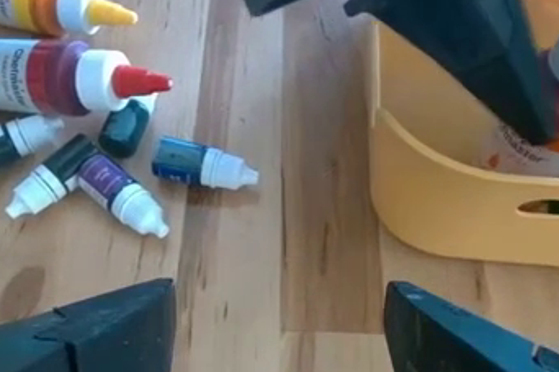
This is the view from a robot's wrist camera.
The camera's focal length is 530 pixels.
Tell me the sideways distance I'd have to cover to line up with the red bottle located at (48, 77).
0.094 meters left.

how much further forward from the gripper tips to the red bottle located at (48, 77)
0.145 meters.

